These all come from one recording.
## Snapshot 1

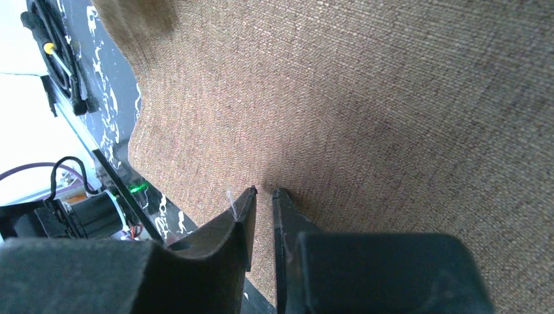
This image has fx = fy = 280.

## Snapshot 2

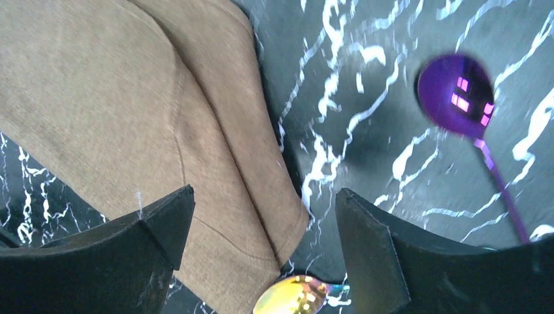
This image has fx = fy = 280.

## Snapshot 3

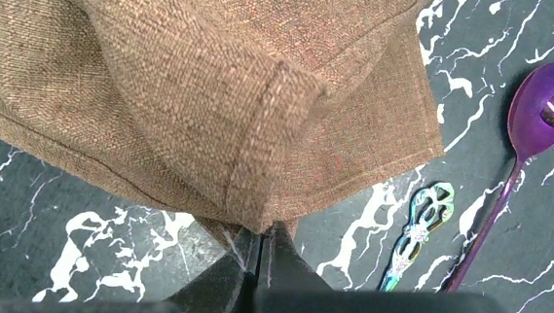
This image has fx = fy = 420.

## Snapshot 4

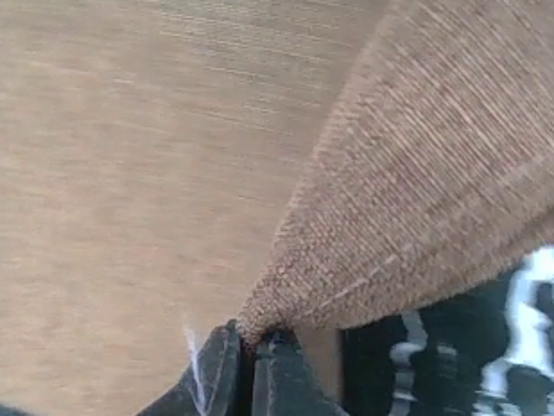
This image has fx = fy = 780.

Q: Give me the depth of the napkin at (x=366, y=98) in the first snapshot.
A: It's roughly 10 cm from the lens.
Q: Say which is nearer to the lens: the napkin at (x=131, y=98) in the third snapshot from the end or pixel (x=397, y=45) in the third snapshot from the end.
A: Pixel (x=397, y=45) in the third snapshot from the end, I think.
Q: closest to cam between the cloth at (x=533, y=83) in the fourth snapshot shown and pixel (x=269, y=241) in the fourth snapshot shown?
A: The cloth at (x=533, y=83) in the fourth snapshot shown, I think.
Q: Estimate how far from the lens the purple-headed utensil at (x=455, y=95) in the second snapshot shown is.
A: The purple-headed utensil at (x=455, y=95) in the second snapshot shown sits about 18 cm away.
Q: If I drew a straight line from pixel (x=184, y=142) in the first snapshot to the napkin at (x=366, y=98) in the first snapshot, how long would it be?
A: I get 13 cm.
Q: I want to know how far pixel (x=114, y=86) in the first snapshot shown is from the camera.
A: Close to 28 cm.
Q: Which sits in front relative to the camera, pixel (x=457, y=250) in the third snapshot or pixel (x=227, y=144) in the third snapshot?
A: Pixel (x=227, y=144) in the third snapshot is closest.
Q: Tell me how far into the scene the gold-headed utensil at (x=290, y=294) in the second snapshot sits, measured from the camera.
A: I'd estimate 24 cm.
